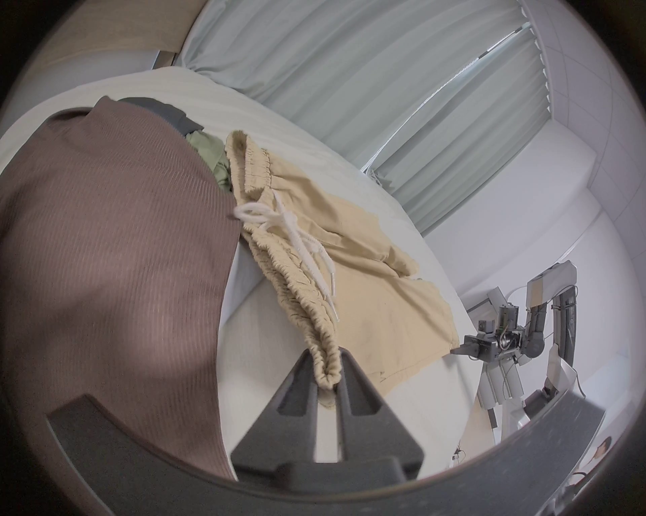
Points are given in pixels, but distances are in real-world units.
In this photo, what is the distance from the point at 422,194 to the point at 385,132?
83.3 centimetres

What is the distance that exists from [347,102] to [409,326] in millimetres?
1224

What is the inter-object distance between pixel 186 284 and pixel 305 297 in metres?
0.075

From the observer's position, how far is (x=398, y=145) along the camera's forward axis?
113.0cm

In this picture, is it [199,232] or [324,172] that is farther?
[324,172]

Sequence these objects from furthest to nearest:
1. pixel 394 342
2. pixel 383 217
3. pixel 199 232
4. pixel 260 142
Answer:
pixel 383 217, pixel 260 142, pixel 394 342, pixel 199 232

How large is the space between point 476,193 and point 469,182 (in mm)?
263

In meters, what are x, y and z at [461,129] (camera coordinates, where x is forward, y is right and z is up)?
(0.987, 1.146, 1.067)

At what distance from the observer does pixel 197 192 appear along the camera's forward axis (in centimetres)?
11.4

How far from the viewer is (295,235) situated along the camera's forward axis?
131mm

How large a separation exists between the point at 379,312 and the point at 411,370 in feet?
0.350

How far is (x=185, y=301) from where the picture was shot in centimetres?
8.9

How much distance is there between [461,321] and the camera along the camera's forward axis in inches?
24.40

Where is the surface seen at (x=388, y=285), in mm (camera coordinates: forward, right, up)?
(303, 119, -50)

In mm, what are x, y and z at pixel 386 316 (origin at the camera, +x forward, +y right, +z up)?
(243, 95, -87)

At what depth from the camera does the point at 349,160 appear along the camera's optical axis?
1202 millimetres

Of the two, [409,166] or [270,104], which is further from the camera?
[409,166]

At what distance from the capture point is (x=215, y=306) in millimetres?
108

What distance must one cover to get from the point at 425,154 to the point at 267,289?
1637 mm

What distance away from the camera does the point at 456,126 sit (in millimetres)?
964

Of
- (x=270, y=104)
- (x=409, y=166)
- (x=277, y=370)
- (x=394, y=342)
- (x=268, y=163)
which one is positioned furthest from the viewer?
(x=409, y=166)

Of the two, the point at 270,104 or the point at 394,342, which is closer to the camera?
the point at 394,342

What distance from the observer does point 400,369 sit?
0.202 m
